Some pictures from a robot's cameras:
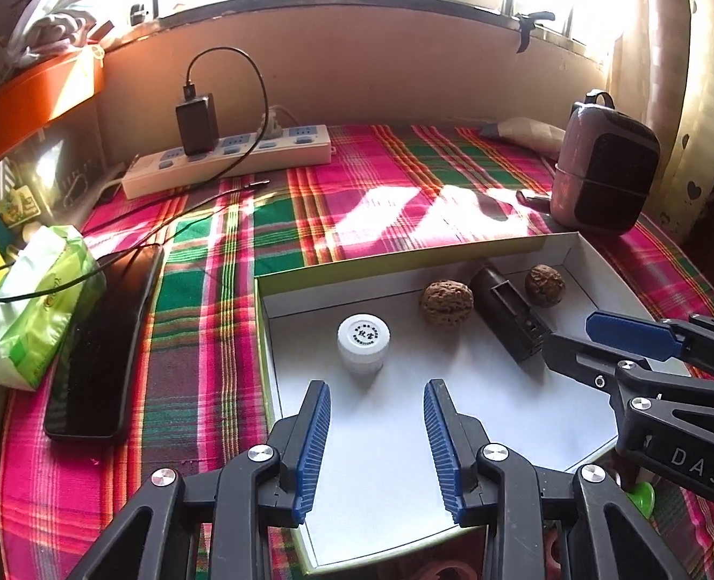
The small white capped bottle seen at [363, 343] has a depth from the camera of 16.5 centimeters.
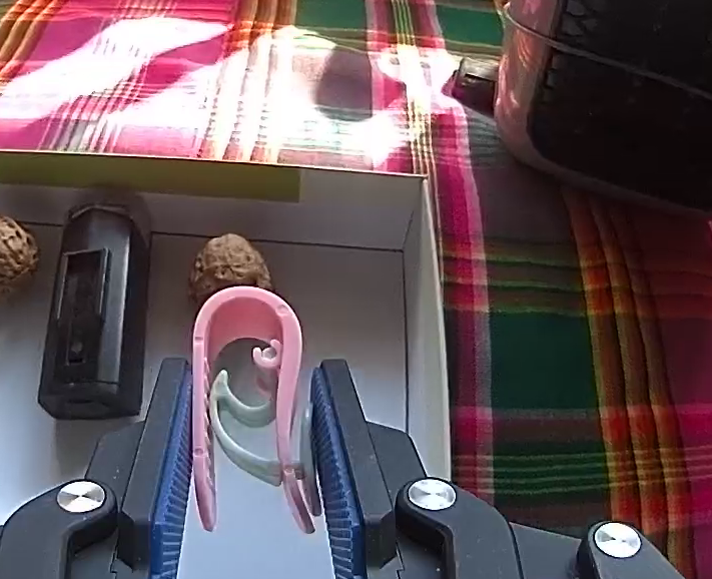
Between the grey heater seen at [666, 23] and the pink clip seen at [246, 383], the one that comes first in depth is the pink clip.
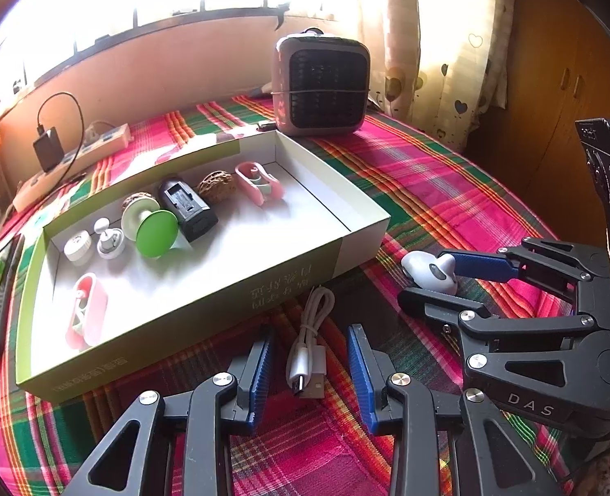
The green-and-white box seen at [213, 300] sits 10.0 centimeters from the camera.
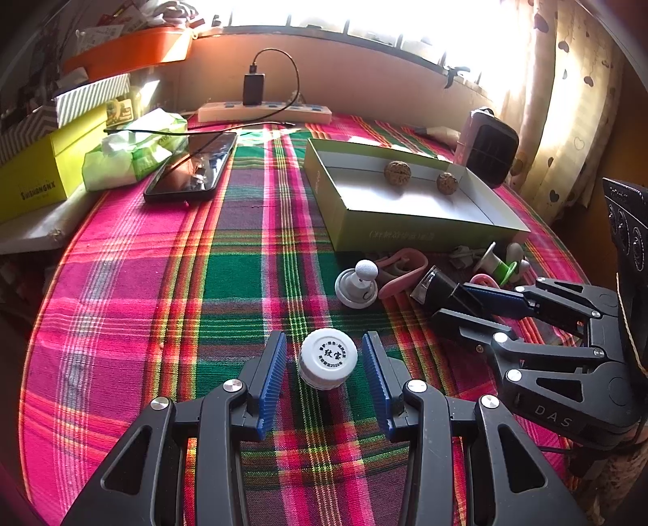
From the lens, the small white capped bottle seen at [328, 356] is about 10.9 centimeters away.
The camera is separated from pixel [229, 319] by 13.2 centimeters.
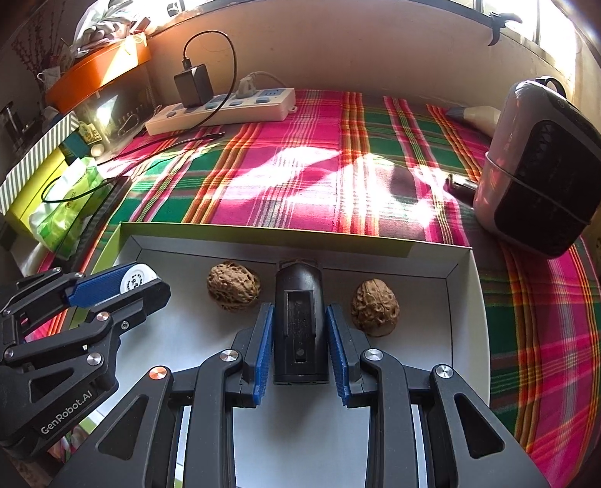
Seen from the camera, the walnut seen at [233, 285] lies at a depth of 11.4 centimeters.
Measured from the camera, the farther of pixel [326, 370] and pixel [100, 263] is pixel [100, 263].
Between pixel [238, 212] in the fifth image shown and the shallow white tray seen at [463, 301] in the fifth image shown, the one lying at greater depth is pixel [238, 212] in the fifth image shown.
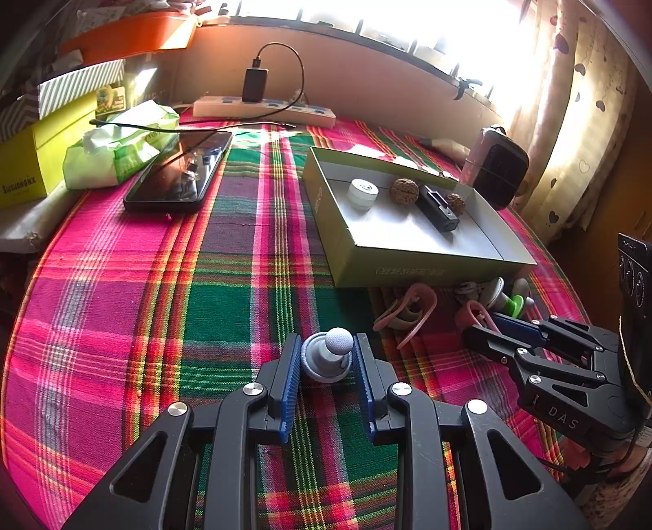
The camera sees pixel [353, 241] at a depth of 13.2 centimeters.
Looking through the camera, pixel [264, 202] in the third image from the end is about 20.7 centimeters away.
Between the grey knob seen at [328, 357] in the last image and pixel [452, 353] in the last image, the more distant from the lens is pixel [452, 353] in the last image.
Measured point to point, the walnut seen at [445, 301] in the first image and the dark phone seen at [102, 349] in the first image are 21.8 centimeters apart.
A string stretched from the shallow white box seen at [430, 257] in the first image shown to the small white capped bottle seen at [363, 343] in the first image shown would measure 7.1 centimeters.
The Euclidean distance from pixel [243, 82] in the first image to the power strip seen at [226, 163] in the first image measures 18.5 centimeters.
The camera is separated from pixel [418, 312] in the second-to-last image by 12.4 centimeters.
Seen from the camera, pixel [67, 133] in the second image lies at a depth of 22.3 centimeters.
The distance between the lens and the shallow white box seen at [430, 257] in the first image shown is 19.8 centimeters.
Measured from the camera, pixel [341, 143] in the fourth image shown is 25.2 centimeters away.
